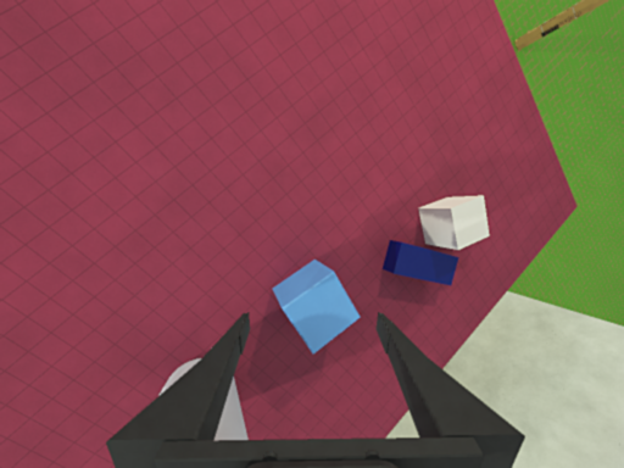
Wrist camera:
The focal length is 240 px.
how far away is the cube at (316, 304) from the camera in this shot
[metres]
0.188

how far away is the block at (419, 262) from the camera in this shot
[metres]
0.251

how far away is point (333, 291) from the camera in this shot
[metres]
0.191

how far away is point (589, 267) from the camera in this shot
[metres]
1.720

